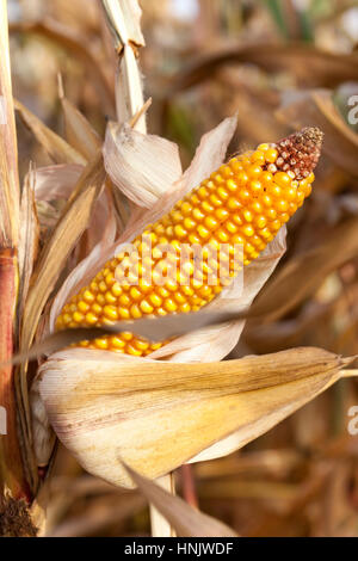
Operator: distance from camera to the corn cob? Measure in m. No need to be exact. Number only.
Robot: 0.49
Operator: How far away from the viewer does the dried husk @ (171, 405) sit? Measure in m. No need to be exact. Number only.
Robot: 0.48
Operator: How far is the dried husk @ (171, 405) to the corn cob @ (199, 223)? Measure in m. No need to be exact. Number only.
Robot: 0.10
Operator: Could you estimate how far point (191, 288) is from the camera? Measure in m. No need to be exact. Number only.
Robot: 0.49
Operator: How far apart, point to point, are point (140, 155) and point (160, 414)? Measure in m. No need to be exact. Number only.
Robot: 0.14
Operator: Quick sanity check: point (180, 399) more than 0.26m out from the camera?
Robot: yep
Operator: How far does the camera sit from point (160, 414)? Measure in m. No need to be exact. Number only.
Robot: 0.48
